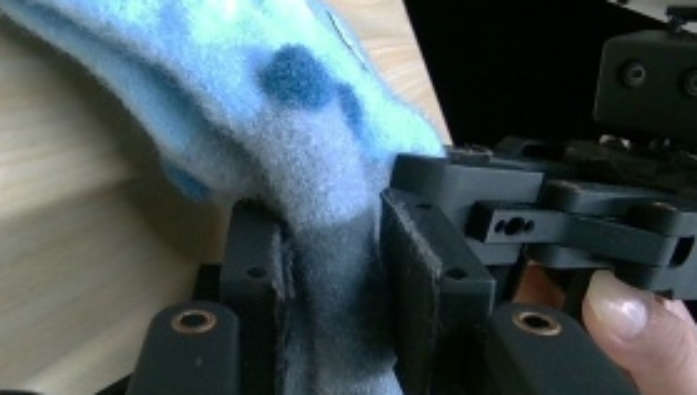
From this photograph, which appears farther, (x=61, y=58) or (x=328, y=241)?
(x=61, y=58)

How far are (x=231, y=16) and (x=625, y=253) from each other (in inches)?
4.27

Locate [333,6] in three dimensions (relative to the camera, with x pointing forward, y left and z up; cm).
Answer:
(26.0, 0.8, 9.1)

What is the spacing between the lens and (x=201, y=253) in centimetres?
12.7

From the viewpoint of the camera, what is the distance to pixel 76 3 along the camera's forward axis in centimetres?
7.2

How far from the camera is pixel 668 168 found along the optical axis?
0.598 ft

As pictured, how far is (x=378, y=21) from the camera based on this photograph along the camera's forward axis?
0.325m

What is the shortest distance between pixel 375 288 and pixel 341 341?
1.0 cm

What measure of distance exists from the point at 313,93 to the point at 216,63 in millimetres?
15

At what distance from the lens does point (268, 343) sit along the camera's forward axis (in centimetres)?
7.0

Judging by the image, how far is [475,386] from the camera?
68 millimetres

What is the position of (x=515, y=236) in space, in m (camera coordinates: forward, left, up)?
(0.134, -0.039, -0.009)

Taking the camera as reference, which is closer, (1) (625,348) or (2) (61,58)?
(2) (61,58)

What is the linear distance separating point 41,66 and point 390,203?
0.072 metres

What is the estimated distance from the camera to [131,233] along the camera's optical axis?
0.358 ft

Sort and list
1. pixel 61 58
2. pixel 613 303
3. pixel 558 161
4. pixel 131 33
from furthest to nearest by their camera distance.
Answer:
pixel 558 161, pixel 613 303, pixel 61 58, pixel 131 33

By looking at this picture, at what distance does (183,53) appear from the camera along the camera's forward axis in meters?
0.078

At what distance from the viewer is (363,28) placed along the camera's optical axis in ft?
0.963

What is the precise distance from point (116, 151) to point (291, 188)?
51 mm

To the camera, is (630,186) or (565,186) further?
(630,186)

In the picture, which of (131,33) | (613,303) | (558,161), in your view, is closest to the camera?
(131,33)

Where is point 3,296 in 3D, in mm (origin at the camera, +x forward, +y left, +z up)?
(81, 56, -16)

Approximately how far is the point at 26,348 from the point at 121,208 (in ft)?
0.114
